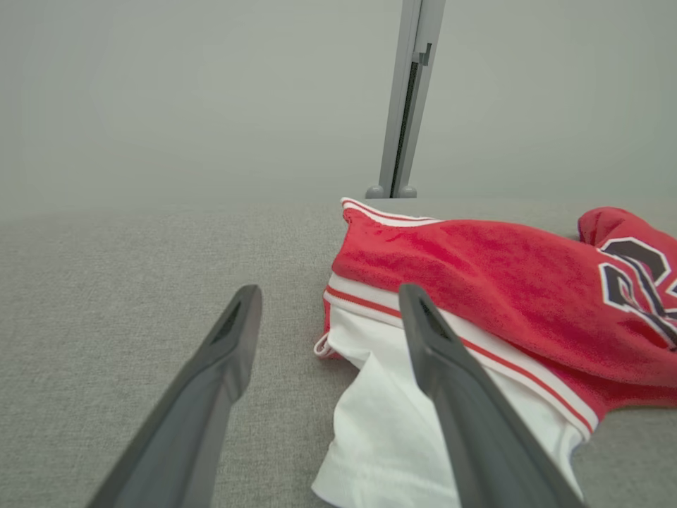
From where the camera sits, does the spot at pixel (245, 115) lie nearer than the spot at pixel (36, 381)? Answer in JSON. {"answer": false}
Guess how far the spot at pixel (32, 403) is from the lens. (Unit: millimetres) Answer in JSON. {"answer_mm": 179}
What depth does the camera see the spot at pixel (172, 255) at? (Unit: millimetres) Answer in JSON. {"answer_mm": 296}
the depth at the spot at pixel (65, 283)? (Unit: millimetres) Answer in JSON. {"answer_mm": 263}
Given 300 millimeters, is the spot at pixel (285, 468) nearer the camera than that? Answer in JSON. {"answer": true}
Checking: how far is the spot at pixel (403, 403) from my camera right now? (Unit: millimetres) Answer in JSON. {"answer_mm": 156}
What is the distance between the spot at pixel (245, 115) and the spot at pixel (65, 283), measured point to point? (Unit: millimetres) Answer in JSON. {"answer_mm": 471}
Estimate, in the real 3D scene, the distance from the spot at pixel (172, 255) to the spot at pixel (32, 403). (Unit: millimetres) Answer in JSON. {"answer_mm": 145}
